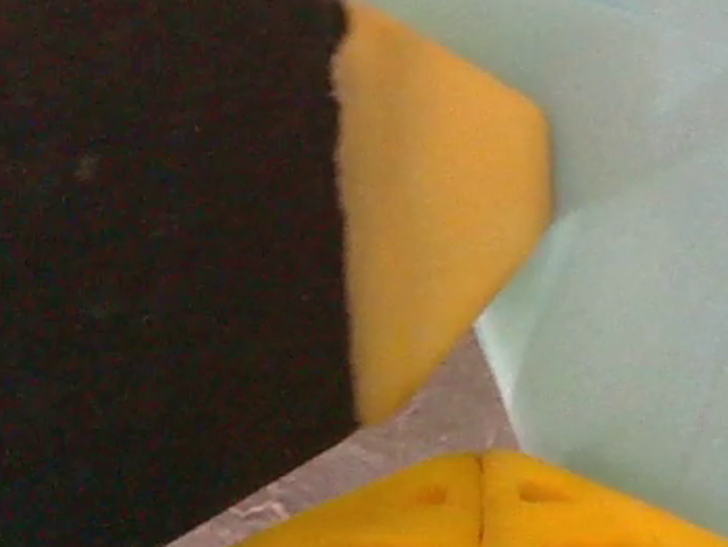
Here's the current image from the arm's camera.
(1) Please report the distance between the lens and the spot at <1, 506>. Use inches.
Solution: 2.5 inches.
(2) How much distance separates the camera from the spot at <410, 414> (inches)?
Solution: 4.5 inches.
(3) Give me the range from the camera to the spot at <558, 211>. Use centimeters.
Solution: 9.5 centimeters.
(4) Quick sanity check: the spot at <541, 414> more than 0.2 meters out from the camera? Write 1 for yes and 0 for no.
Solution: 0
